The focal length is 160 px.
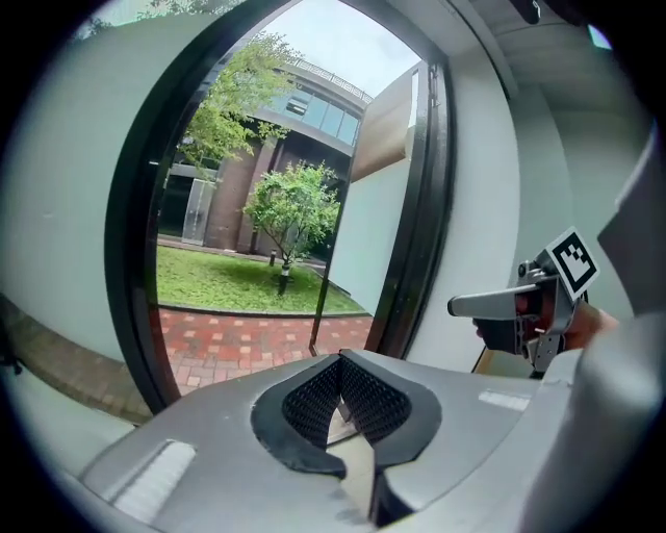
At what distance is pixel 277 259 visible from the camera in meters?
5.820

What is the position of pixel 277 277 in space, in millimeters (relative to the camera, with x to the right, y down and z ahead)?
(-1387, 226, 3654)

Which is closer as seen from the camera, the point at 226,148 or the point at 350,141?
the point at 226,148

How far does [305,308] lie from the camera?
2372 mm

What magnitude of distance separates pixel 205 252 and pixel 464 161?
6037 mm

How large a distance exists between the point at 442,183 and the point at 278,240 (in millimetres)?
3413

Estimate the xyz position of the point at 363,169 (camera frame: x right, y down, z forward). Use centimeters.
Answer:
(19.7, -67.7, 95.8)

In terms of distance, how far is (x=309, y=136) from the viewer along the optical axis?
17.895 feet

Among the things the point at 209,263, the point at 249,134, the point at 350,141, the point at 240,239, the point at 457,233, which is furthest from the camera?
the point at 350,141

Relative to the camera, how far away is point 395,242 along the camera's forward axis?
2.111 ft

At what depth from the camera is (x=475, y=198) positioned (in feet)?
1.465

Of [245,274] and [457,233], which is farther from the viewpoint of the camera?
[245,274]

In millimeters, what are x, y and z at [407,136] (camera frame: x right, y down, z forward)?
(367, -665, 614)

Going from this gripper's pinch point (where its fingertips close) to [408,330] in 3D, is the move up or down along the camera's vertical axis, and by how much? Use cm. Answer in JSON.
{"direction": "down", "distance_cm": 20.3}

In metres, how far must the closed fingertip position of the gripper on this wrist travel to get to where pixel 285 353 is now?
1.528

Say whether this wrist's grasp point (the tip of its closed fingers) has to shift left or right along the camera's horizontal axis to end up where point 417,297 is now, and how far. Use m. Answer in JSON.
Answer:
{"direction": "right", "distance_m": 0.316}

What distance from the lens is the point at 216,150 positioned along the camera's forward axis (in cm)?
258.7

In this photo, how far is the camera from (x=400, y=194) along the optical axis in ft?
2.227

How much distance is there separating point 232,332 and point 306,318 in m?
0.995

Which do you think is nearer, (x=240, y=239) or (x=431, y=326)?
(x=431, y=326)

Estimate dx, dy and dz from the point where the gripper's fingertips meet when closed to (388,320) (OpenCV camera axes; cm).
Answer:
(22.1, 16.9, 52.1)

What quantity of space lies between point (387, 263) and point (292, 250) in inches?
122.33

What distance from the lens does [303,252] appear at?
3290mm

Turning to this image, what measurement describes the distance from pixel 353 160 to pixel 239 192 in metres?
5.995

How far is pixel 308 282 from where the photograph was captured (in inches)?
152.05

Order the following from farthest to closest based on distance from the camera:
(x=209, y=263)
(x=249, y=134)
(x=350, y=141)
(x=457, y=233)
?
(x=350, y=141) → (x=209, y=263) → (x=249, y=134) → (x=457, y=233)

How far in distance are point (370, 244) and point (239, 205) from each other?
6.404 meters
